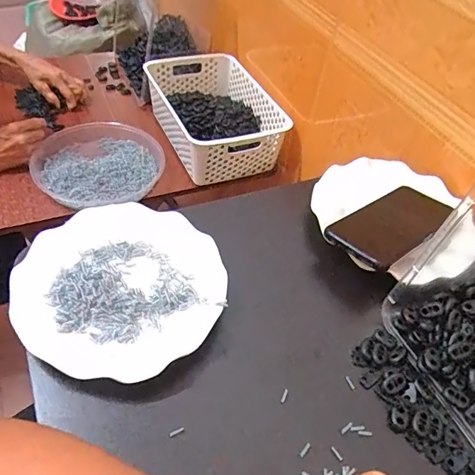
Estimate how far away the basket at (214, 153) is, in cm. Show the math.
Edge pixels: (156, 119), (291, 119)
Actual size: about 28.1 cm
Size in pixels = 291 - 156 = 135 px
Focal length: about 440 px
Distance = focal length * actual size / size in pixels = 440 * 28.1 / 135 = 91.6 cm
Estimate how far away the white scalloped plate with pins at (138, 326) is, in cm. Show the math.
Edge pixels: (9, 289), (228, 289)
Actual size: about 20.0 cm
Size in pixels = 228 - 9 = 219 px
Distance = focal length * actual size / size in pixels = 440 * 20.0 / 219 = 40.2 cm
